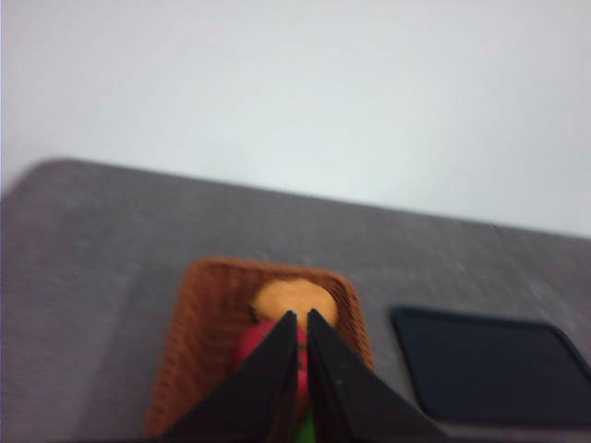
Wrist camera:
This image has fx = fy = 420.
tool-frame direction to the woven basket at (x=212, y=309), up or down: down
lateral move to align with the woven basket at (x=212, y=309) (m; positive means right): -0.104
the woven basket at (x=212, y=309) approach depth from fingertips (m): 0.310
